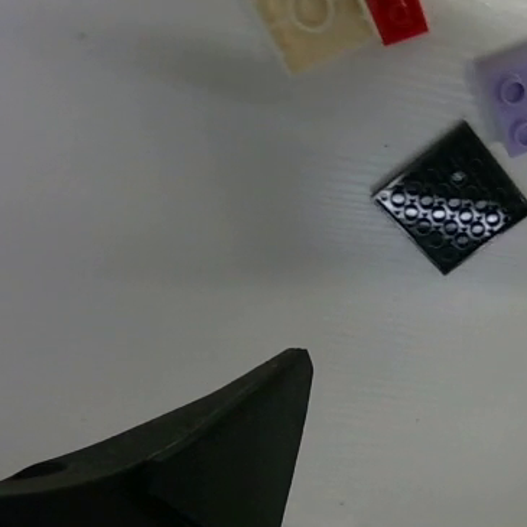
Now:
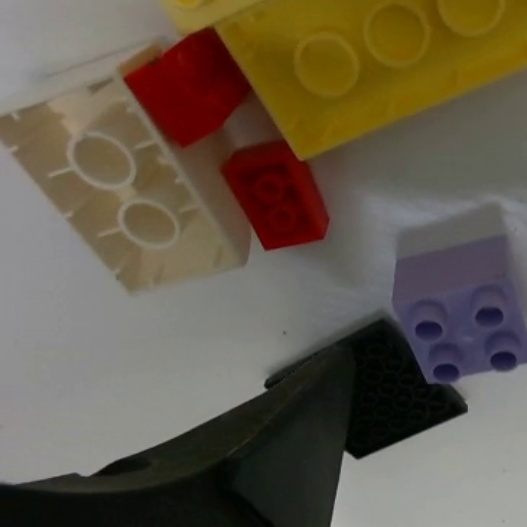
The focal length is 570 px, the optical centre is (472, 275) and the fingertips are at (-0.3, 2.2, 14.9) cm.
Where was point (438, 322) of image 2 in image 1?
[521, 83]
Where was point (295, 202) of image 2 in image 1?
out of view
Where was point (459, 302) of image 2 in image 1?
out of view
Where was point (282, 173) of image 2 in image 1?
out of view
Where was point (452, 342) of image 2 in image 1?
out of view
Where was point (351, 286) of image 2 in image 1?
[440, 91]
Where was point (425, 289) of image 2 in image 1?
[505, 65]
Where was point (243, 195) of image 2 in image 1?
out of view
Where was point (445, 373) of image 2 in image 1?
[526, 137]
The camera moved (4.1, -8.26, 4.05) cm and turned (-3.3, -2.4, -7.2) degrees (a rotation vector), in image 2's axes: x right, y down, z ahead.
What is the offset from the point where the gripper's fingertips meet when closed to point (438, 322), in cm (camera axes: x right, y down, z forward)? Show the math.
Match in image 1: (521, 83)
Lens distortion: small
With the camera's turn undone = (521, 83) rotated by (3.3, 2.4, 7.2) degrees = (573, 54)
Disparity in y = 54 - 322 = -268 px
Pixels from centre = 54 - 275 = -221 px
Depth = (focal length · move down - pixels from centre · move ahead) / disparity = (570 · (-8.26) - (-221) · 4.05) / (-268) = (-4708.2 - (-895.05)) / (-268) = -3813.15 / (-268) = 14.2 cm
Right of the camera = (x - centre x) · depth / focal length = (438 - 472) · 14.2 / 570 = -0.8 cm
Down from the camera = (y - centre y) · depth / focal length = (322 - 275) · 14.2 / 570 = 1.2 cm
From the fingertips = (right, down, depth) - fingertips = (-0.8, 1.2, 14.2) - (-0.3, 2.2, 14.9) = (-0.5, -1.0, -0.7) cm
If I closed now, would that point be between the fingertips? maybe
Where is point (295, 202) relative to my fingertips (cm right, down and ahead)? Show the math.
Match in image 1: out of view, so can't triangulate
Estimated depth ≈ 13.5 cm
Right of the camera = (x - centre x) · depth / focal length = (295 - 472) · 13.5 / 570 = -4.2 cm
Down from the camera = (y - centre y) · depth / focal length = (202 - 275) · 13.5 / 570 = -1.7 cm
From the fingertips = (right, down, depth) - fingertips = (-4.2, -1.7, 13.5) - (-0.3, 2.2, 14.9) = (-3.9, -3.9, -1.4) cm
If I closed now, would that point be between the fingertips? no
